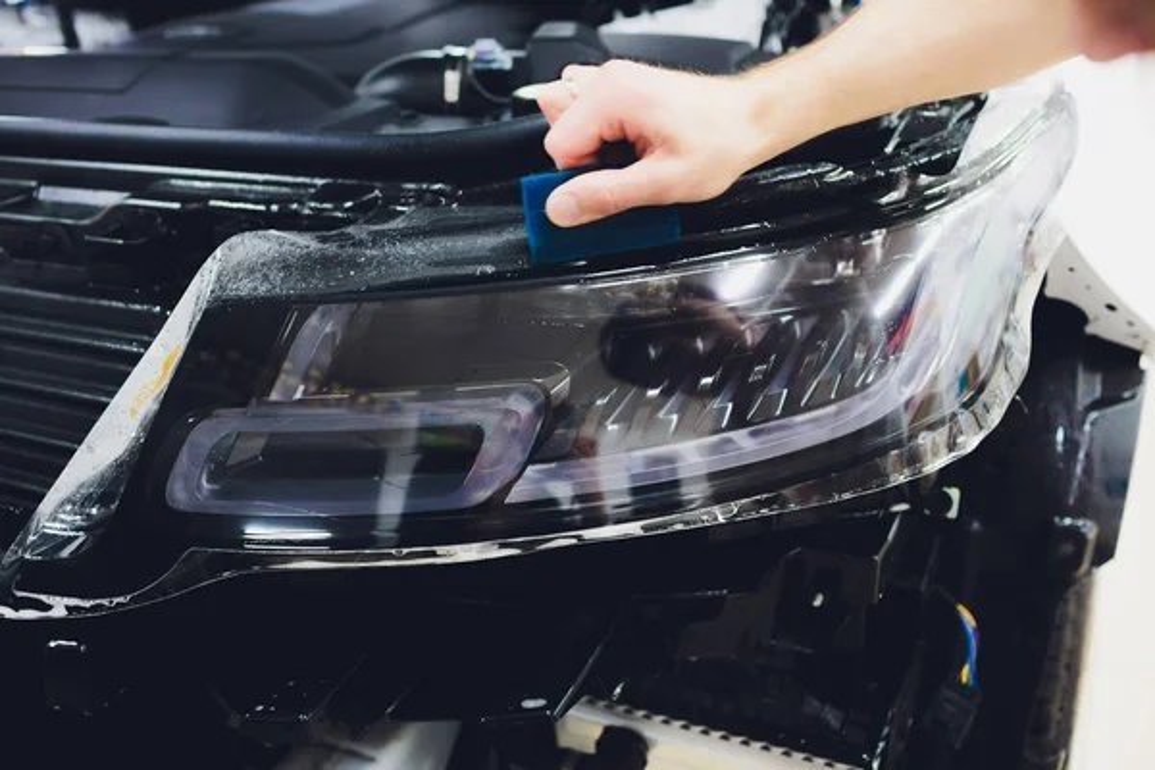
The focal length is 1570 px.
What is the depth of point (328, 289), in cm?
83.6
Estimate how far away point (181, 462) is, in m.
0.84
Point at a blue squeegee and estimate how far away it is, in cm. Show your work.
Location: (595, 231)
Endpoints: (526, 218), (680, 235)
Apparent size = sqrt((680 - 526)^2 + (235 - 218)^2) = 155 px
True size: about 8.0 cm
Depth = focal length * true size / apparent size = 1570 * 8.0 / 155 = 81.0 cm
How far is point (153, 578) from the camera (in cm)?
84.8
